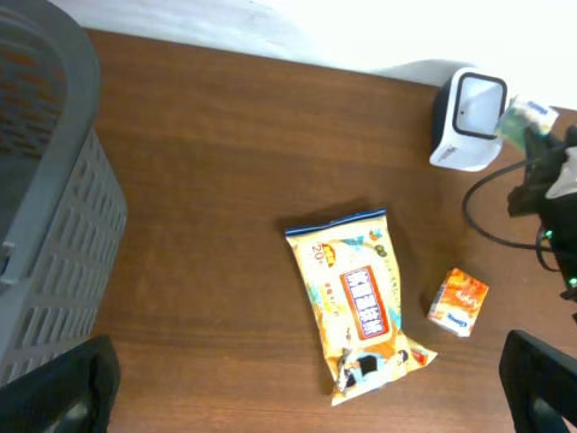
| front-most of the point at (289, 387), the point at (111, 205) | The point at (111, 205) |
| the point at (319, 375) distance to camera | 484 mm |
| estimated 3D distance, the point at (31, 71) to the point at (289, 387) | 414 mm |
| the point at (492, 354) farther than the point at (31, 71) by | 192 mm |
